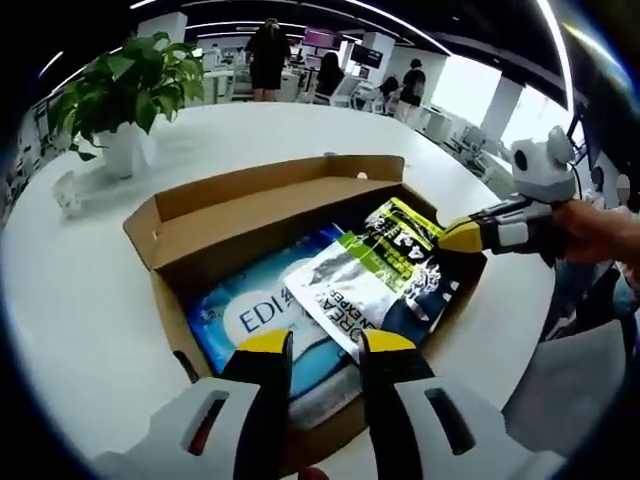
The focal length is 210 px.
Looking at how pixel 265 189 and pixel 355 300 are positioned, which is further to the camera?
pixel 265 189

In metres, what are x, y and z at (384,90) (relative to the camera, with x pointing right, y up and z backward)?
(0.855, 2.241, -2.539)

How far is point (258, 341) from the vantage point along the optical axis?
9.2 cm

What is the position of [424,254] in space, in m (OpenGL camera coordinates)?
(0.096, -0.015, -0.195)

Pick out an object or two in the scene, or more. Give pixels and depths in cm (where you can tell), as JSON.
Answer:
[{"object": "glossy green-and-silver pouch", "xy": [375, 274], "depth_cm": 18.1}, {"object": "white round table", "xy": [80, 300]}, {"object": "blue-and-white pack", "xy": [256, 315], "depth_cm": 16.1}]

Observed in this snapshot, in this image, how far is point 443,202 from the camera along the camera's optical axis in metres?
0.456

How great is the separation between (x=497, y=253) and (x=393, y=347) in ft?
0.550

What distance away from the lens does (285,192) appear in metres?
0.284

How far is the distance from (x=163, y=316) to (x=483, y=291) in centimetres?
42.0

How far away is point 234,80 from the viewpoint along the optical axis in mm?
2041

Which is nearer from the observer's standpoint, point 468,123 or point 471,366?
point 471,366

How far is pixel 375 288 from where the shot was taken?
173 millimetres

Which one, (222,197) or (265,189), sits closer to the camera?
(222,197)

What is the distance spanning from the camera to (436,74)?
377.7 cm

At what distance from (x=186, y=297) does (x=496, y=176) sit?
293.8 centimetres

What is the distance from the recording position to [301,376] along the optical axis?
142mm

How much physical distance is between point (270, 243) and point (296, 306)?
2.31 inches

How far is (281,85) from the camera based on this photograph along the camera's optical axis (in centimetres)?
233.9
